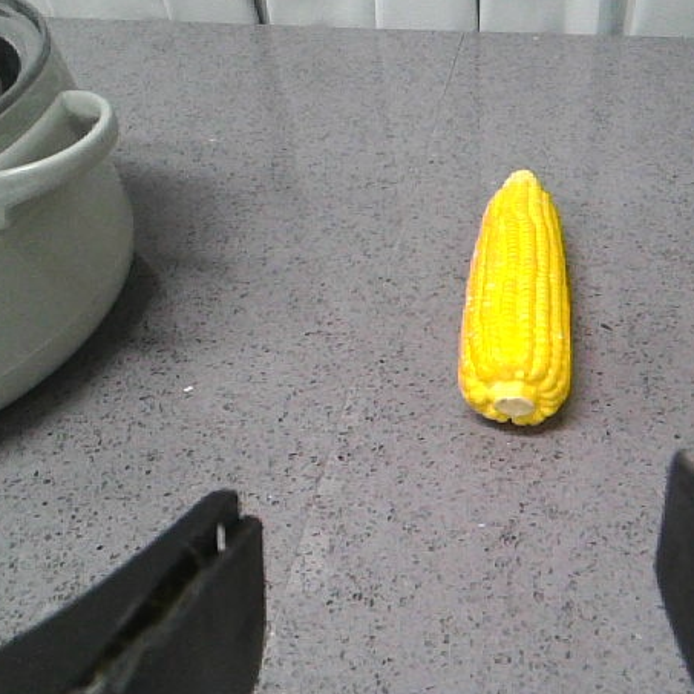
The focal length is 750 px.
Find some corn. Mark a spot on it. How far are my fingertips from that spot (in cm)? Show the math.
Where the fingertips would meet: pixel (460, 539), depth: about 11.7 cm
Corn: pixel (515, 336), depth: about 33.2 cm
Ahead = object depth - fingertip depth = 33.2 - 11.7 = 21.5 cm
Right of the fingertips: about 3.0 cm
Down from the fingertips: about -3.0 cm
Straight-line distance = sqrt(ahead^2 + right^2 + down^2) = sqrt(21.5^2 + 3.0^2 + (-3.0)^2) = 21.9 cm
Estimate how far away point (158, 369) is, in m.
0.39
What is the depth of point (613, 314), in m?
0.40
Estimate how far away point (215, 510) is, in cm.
10.3
